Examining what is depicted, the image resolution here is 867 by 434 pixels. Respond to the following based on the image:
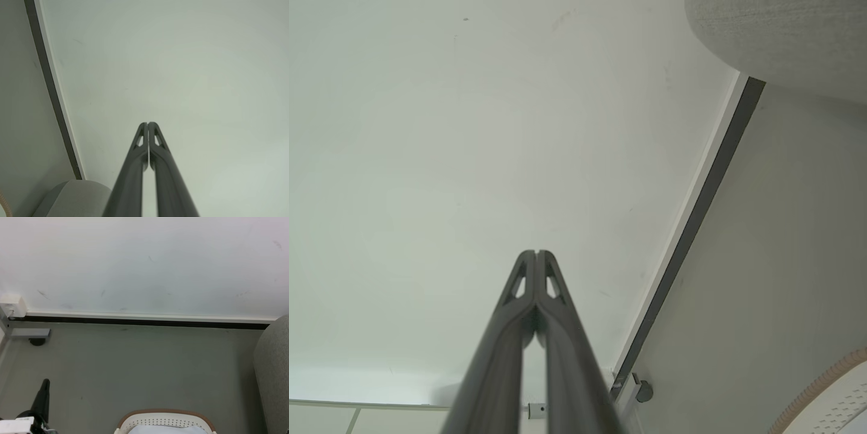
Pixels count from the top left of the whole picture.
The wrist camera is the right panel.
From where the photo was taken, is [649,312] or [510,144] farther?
[649,312]

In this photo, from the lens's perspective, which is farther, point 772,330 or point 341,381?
point 341,381

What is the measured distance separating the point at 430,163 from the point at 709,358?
778 mm

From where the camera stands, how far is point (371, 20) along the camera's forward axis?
0.464 meters

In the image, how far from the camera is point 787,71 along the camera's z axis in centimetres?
28.5

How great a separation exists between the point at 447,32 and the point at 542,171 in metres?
0.302

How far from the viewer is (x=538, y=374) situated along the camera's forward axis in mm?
960

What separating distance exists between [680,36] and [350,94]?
614 millimetres

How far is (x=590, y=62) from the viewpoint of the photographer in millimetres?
564

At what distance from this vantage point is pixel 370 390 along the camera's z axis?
0.926 m

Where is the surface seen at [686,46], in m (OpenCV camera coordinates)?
(0.196, -0.311, 0.583)

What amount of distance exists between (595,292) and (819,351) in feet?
1.636

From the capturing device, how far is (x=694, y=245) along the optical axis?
2.680ft

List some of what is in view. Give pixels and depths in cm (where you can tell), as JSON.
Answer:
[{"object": "basket", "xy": [860, 391]}, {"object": "seat", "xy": [805, 42], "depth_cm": 22.8}]

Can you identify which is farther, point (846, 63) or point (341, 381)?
point (341, 381)

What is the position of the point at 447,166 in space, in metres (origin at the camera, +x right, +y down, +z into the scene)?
(-0.278, -0.109, 0.604)

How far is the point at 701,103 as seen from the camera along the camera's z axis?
641mm

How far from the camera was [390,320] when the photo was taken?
30.80 inches
